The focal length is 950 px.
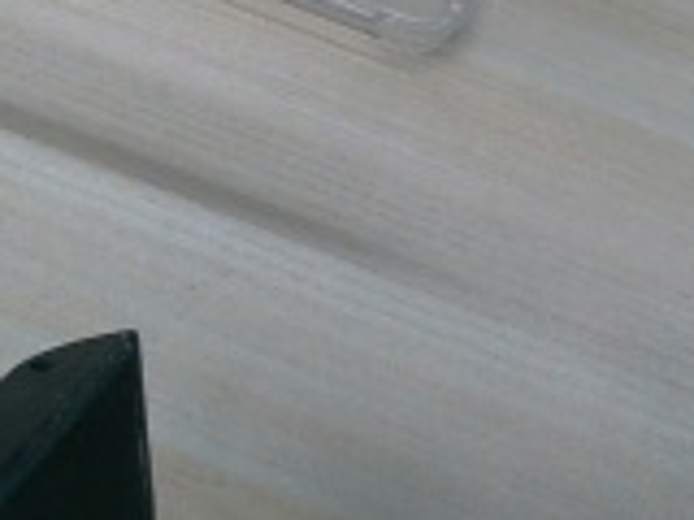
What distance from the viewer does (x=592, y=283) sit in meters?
0.146

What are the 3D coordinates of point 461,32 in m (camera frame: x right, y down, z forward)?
(0.021, -0.040, 0.168)

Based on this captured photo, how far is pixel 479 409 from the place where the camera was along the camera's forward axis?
5.40 inches

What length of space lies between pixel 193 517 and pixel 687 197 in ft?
0.307

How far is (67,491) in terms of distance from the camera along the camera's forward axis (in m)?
0.078

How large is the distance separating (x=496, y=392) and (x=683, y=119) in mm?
61

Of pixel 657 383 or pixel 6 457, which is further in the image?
pixel 657 383

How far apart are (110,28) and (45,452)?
11.0cm

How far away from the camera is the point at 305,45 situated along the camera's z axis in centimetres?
16.6

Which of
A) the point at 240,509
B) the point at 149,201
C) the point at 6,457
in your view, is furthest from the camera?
the point at 149,201

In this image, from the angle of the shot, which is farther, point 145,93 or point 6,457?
point 145,93

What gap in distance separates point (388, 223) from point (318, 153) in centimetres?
1.7

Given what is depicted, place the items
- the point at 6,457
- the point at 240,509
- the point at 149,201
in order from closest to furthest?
the point at 6,457 → the point at 240,509 → the point at 149,201

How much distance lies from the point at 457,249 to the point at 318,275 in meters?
0.022

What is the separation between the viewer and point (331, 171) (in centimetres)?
15.5

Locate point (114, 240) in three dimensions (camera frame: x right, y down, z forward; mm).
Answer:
(-35, -3, 149)

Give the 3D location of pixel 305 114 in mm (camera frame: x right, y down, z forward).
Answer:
(-6, -24, 160)

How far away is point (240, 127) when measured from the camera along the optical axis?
0.521ft

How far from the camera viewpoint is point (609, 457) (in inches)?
5.27

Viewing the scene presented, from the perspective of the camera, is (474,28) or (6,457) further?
(474,28)

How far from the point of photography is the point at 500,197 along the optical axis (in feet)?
0.503

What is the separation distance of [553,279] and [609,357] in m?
0.015

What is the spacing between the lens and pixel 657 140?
158 millimetres
